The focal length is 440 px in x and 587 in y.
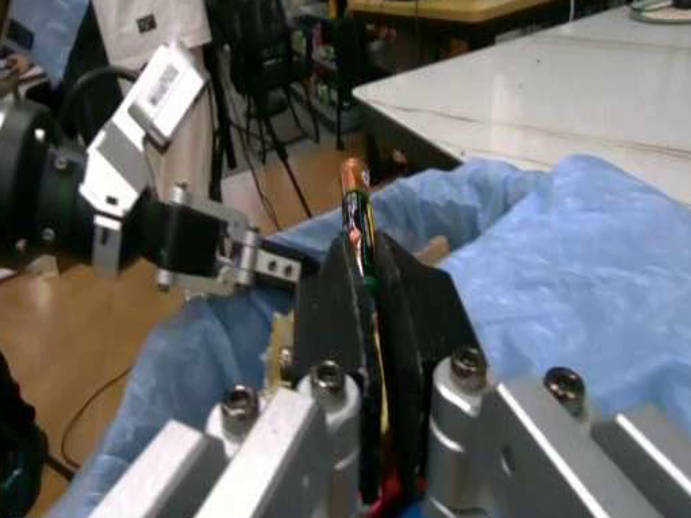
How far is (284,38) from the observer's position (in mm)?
3309

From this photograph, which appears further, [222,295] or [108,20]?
[108,20]

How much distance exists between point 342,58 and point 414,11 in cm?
76.8

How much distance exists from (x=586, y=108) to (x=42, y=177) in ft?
1.979

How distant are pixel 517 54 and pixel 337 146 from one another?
214.1 cm

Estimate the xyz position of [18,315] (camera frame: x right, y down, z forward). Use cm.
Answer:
(-156.6, 20.4, 198.1)

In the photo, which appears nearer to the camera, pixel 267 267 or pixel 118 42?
pixel 267 267

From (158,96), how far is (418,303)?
7.45 inches

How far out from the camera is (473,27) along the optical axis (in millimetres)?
1452

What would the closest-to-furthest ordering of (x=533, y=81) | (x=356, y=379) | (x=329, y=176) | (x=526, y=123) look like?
(x=356, y=379)
(x=526, y=123)
(x=533, y=81)
(x=329, y=176)

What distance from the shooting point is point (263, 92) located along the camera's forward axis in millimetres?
3096

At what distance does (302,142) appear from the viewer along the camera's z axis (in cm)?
313.9

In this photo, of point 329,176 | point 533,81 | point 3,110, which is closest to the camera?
point 3,110

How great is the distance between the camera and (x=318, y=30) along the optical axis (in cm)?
316.3

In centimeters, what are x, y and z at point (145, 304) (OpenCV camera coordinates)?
(-88.6, 15.2, 188.0)

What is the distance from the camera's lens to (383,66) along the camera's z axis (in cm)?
242.1

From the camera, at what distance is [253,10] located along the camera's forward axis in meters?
3.323

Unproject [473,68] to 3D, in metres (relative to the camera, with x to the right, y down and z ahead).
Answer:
(0.232, -0.260, 0.813)

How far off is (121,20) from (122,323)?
101.0cm

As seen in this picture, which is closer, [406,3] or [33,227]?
[33,227]

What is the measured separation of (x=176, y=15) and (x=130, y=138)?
1122mm

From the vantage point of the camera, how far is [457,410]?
0.085 meters

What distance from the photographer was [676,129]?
0.500 meters
